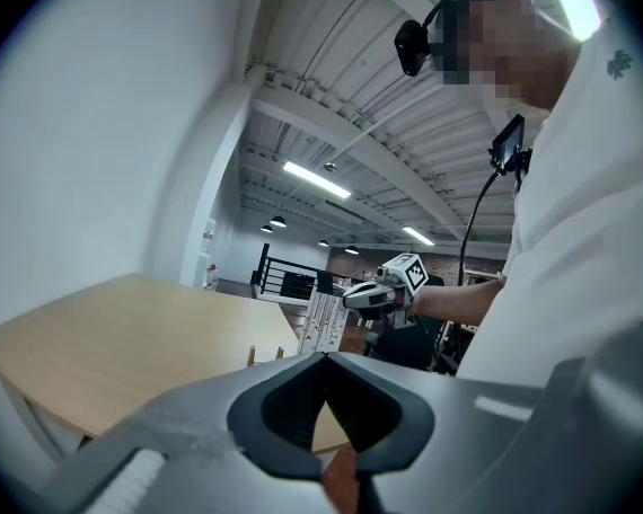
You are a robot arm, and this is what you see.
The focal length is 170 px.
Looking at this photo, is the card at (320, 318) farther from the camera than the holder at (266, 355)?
Nope
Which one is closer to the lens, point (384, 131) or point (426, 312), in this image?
point (426, 312)
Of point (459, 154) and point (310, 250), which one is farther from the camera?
point (310, 250)
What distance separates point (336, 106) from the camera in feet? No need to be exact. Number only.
6
